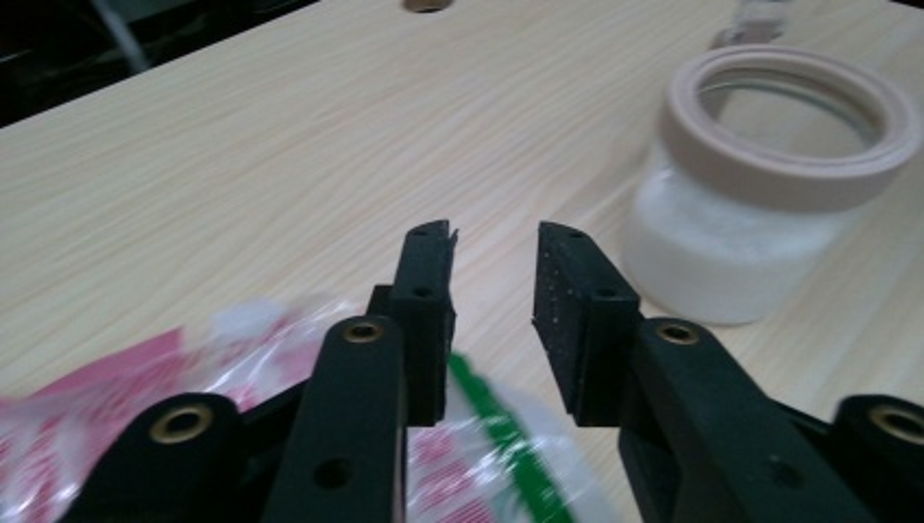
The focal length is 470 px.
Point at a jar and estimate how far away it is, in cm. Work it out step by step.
Pixel: (789, 129)
Endpoints: (730, 324), (813, 53)
Span in the image = sqrt((813 - 730)^2 + (324 - 53)^2) = 283 px
Physical span: about 11.3 cm
Depth = focal length * physical span / span in the image = 470 * 11.3 / 283 = 18.8 cm
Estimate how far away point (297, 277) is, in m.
0.249
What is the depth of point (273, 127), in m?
0.334
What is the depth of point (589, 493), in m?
0.155
